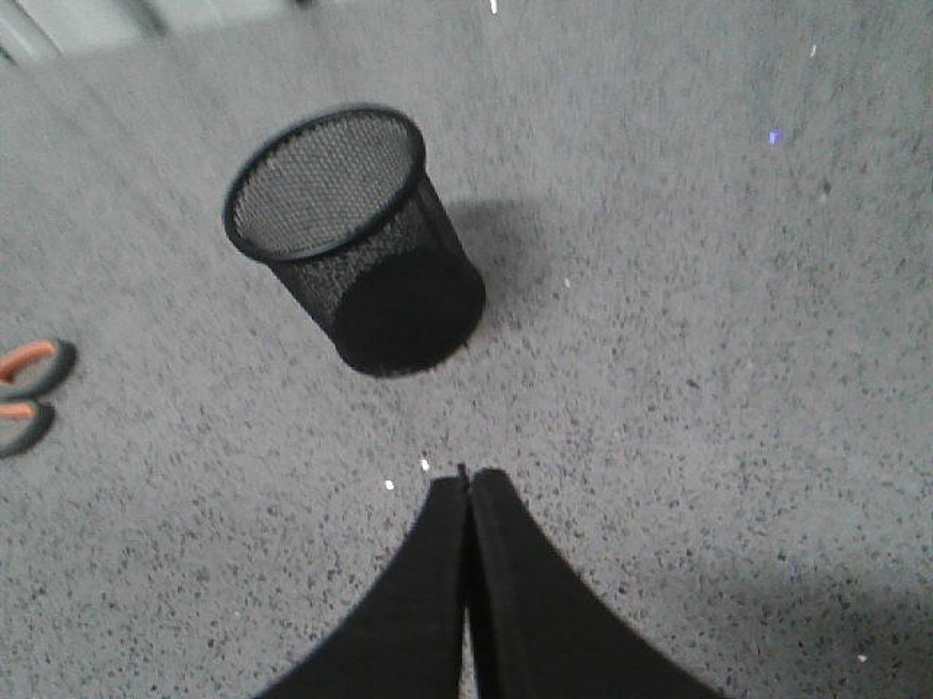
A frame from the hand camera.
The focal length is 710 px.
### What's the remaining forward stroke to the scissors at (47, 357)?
30.2 cm

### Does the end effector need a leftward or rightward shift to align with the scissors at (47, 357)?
left

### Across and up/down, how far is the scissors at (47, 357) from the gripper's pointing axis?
left by 24.9 cm; down by 9.3 cm

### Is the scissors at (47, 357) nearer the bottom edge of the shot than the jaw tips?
no

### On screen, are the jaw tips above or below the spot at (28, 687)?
above

